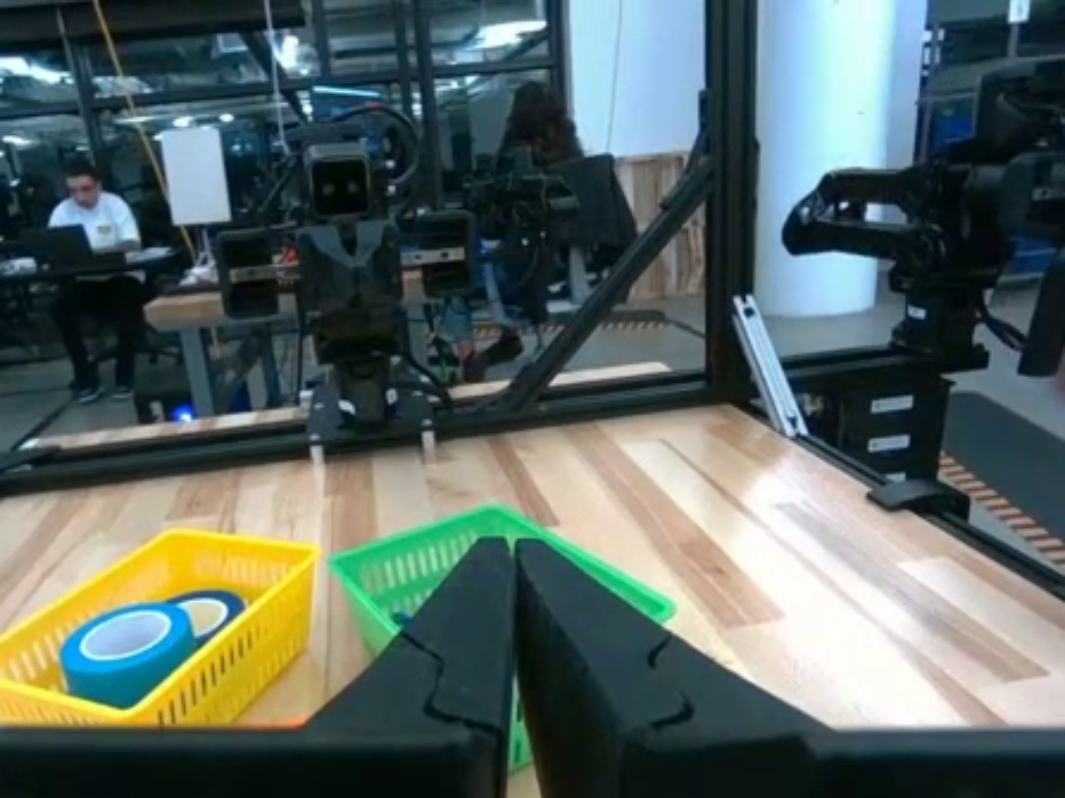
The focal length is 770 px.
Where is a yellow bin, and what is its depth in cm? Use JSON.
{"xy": [191, 560], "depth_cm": 46.9}
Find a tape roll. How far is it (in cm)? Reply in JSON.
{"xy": [129, 646], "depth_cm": 36.4}
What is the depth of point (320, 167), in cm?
55.5
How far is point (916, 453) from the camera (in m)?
0.810
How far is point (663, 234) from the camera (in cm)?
73.6
